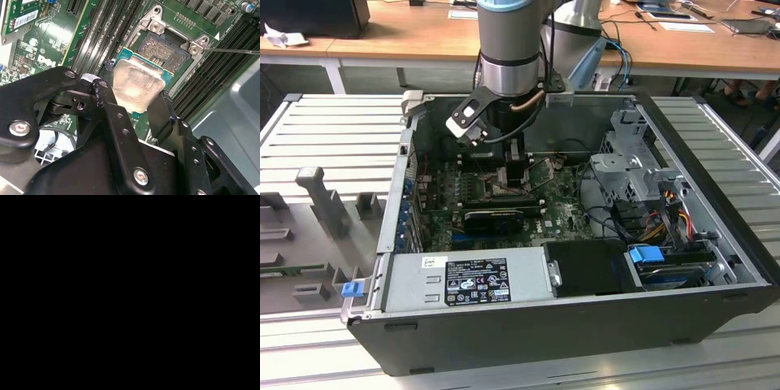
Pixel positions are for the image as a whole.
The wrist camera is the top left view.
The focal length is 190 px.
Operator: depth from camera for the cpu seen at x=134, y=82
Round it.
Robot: 0.14 metres
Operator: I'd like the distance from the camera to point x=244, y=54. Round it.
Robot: 0.19 metres
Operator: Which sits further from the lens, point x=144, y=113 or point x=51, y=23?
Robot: point x=144, y=113
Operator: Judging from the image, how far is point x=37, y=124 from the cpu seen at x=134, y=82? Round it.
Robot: 0.09 metres
